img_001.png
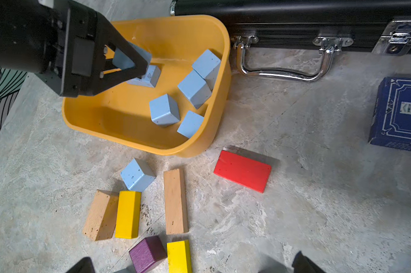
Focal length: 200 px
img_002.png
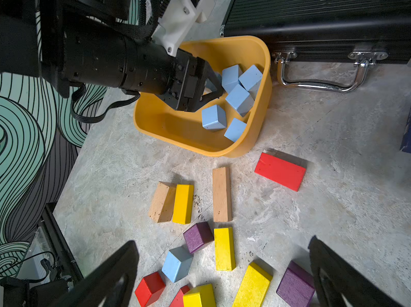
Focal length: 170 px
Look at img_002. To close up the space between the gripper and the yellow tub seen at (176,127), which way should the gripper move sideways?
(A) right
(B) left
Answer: B
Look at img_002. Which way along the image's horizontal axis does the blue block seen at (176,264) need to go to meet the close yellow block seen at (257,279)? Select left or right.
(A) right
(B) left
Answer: A
